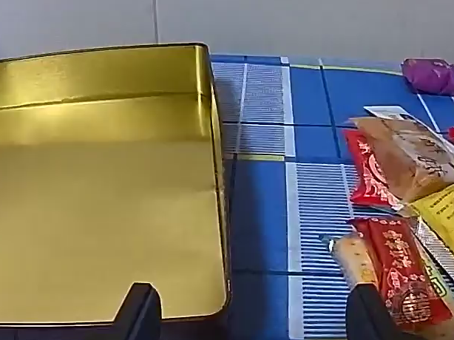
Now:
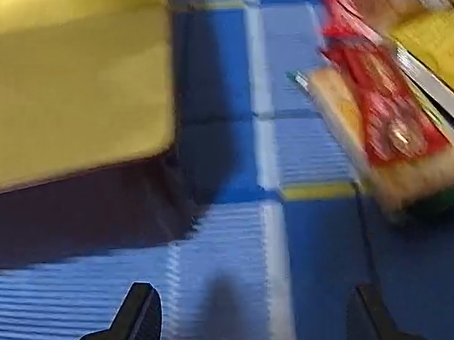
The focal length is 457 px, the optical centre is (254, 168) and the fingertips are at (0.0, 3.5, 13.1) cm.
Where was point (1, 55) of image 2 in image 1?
[53, 167]
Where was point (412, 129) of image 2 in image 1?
[420, 301]
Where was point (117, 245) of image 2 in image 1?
out of view
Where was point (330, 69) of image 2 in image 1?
[355, 237]
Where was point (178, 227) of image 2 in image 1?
out of view
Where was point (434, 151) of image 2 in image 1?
[436, 320]
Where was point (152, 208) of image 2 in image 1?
out of view
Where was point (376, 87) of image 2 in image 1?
[394, 264]
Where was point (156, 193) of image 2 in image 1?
out of view
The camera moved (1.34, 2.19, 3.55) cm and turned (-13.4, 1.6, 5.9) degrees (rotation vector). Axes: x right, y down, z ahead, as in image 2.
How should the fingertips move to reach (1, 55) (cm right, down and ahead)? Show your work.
In image 1: (53, 167)
Lens distortion: too large to triangulate
Depth: about 26.8 cm
Right of the camera: about -17.2 cm
Down from the camera: about -7.6 cm
Offset = (right, down, depth) - fingertips = (-17.2, -7.6, 26.8) - (0.0, 3.5, 13.1) = (-17.2, -11.1, 13.7) cm
Would closing now pinch that exact spot? no
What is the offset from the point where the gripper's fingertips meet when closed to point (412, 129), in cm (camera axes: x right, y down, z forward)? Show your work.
In image 1: (420, 301)
Lens distortion: too large to triangulate
Depth: about 17.1 cm
Right of the camera: about 6.2 cm
Down from the camera: about -1.5 cm
Offset = (right, down, depth) - fingertips = (6.2, -1.5, 17.1) - (0.0, 3.5, 13.1) = (6.2, -5.0, 4.0) cm
Would closing now pinch that exact spot? no
